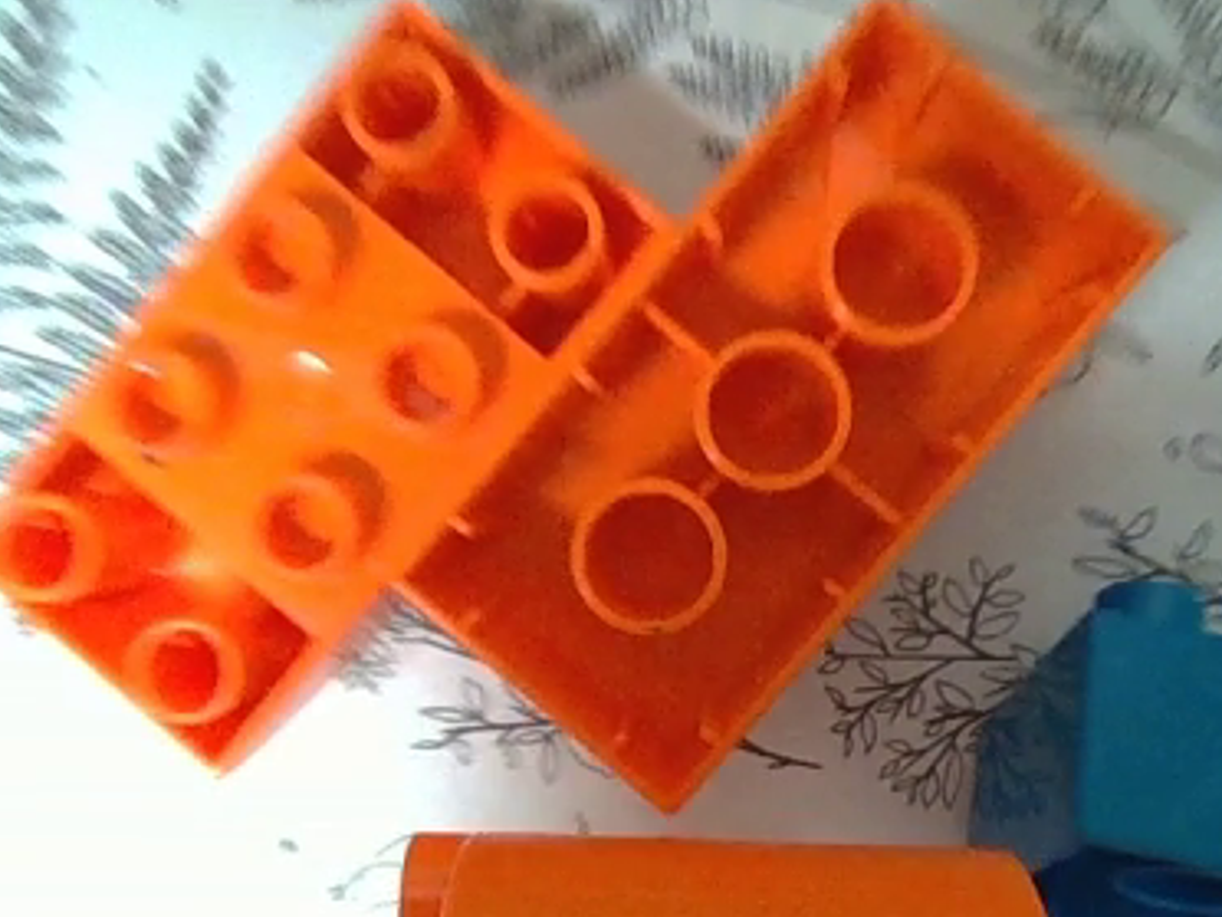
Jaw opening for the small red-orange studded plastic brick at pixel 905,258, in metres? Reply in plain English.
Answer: Looks like 0.032 metres.
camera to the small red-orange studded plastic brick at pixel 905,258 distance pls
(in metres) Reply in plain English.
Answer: Its depth is about 0.109 metres.
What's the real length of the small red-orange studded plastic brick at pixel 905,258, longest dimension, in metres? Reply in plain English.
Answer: Maybe 0.064 metres.
